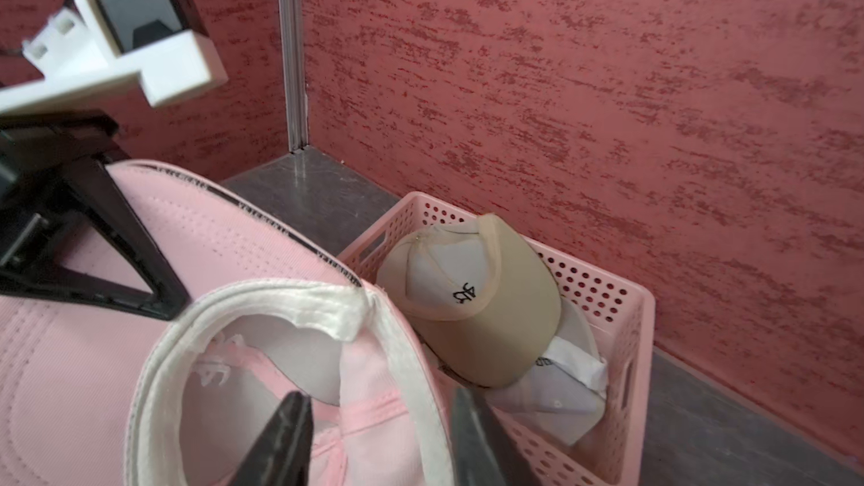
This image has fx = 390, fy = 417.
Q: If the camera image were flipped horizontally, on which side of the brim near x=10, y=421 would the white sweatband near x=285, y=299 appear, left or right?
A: left
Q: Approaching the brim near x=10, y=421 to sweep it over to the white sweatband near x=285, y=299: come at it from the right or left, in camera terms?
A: left
